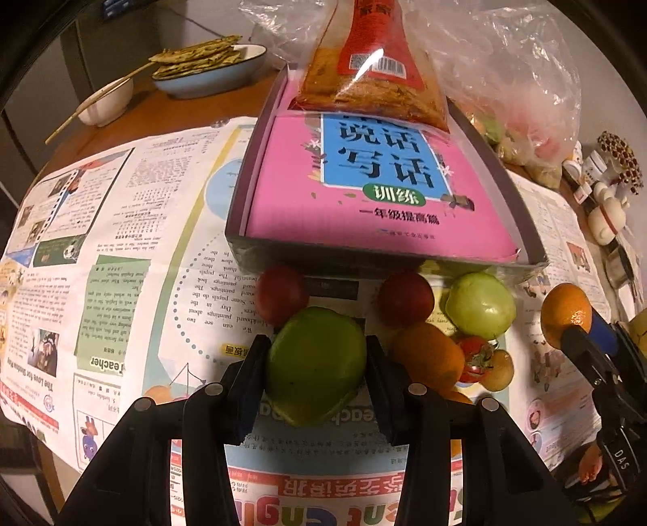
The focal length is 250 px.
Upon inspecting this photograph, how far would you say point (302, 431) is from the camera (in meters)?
0.114

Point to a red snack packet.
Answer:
[375,60]

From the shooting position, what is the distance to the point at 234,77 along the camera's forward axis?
245 millimetres

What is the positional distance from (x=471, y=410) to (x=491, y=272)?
0.102 metres

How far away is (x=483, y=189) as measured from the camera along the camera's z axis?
20.0 cm

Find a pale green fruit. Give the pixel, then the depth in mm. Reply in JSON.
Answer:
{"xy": [481, 305], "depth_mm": 117}

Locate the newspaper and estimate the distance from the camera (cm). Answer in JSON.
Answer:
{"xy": [121, 251], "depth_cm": 14.8}

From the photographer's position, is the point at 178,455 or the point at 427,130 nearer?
the point at 178,455

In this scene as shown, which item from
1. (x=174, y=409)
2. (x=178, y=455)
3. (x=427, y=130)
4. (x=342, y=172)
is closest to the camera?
(x=174, y=409)

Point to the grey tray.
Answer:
(533, 242)

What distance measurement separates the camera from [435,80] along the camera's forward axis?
212 millimetres

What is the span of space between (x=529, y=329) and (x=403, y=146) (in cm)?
20.4

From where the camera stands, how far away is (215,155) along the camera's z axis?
0.198m

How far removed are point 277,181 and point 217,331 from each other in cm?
11.2

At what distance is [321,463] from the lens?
0.106 meters

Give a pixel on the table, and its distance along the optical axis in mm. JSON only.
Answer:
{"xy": [162, 109], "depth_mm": 247}

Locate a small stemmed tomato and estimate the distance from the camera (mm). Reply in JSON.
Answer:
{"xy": [476, 358], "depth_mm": 111}

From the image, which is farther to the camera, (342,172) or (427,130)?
(427,130)

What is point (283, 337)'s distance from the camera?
3.96 inches

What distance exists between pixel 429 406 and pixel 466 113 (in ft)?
1.082

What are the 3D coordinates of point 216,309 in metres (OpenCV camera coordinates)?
(-0.060, 0.019, 0.137)

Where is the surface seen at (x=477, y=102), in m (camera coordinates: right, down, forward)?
(0.200, -0.218, 0.208)

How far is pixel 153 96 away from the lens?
0.274 m
